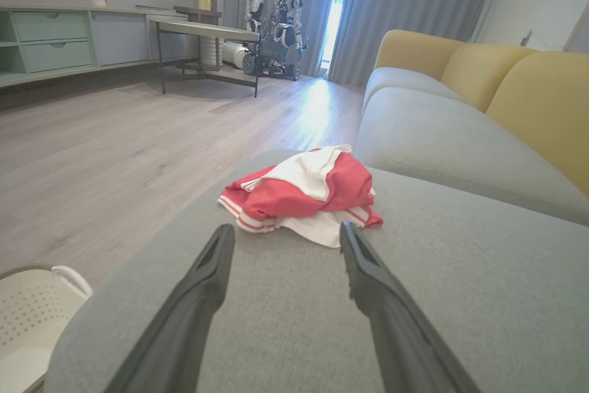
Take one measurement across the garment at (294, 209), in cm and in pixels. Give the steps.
Real size ≈ 15.1 cm
Opposite edges: (247, 231), (371, 176)
Apparent size = √((371 - 247)² + (231 - 176)²) = 136 px
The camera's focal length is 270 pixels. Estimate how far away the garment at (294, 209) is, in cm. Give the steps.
Distance = focal length · real size / apparent size = 270 · 15.1 / 136 = 30.0 cm
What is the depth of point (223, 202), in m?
0.35
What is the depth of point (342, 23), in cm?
322.8
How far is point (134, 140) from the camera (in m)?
1.29
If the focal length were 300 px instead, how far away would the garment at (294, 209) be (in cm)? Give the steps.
Distance = focal length · real size / apparent size = 300 · 15.1 / 136 = 33.3 cm
